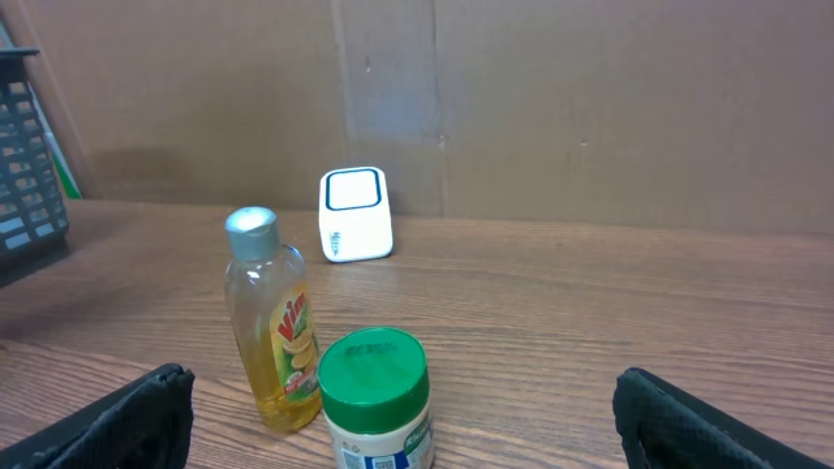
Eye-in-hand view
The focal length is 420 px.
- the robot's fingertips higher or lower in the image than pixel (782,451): higher
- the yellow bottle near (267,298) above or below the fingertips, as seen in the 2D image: above
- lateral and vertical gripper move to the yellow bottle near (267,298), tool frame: 9.4 centimetres to the left and 7.9 centimetres down
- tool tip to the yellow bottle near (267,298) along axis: 15.4 centimetres
